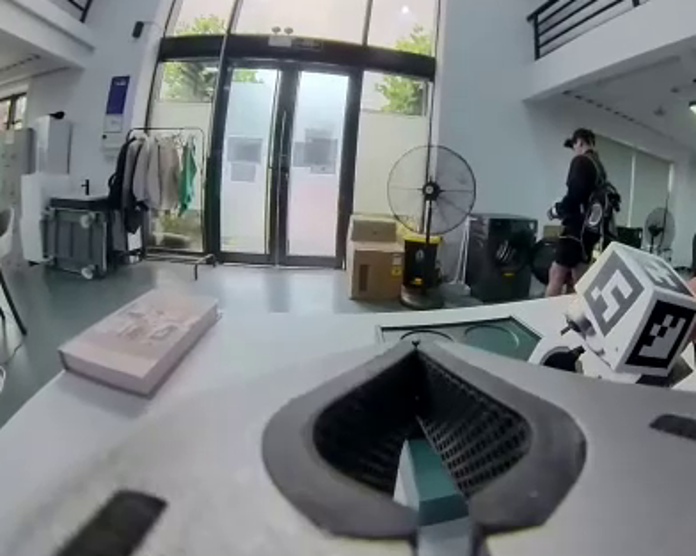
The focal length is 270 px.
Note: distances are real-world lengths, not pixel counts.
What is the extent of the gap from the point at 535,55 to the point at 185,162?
4.59 metres

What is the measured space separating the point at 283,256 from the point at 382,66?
2.69m

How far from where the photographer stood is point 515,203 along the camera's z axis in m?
3.00

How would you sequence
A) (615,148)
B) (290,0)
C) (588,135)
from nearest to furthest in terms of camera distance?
1. (588,135)
2. (290,0)
3. (615,148)

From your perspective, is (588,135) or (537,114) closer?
(588,135)

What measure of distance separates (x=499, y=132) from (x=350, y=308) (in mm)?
2815

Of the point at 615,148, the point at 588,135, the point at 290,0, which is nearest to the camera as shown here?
the point at 588,135

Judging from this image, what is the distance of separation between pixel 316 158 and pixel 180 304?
290.5 cm

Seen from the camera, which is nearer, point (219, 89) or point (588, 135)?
point (588, 135)

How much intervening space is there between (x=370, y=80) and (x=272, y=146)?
1450 mm

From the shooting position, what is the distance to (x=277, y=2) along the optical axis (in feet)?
7.70

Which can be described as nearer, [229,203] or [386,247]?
[386,247]

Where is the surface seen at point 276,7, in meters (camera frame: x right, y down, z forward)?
(-1.148, -3.257, 2.372)

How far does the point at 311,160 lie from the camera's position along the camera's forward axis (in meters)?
3.06

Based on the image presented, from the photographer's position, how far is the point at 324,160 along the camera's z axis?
305.7 cm

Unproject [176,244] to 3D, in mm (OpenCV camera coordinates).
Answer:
(-2285, -348, 3445)

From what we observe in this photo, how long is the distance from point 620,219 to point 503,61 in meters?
3.61

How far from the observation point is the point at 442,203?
2.37 m

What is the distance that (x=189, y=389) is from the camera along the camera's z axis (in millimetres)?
373

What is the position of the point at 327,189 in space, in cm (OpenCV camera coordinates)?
(-27.4, -105.9, 317.5)

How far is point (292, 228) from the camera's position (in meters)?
3.34

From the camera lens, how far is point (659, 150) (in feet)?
8.50

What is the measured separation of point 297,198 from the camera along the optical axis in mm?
3212
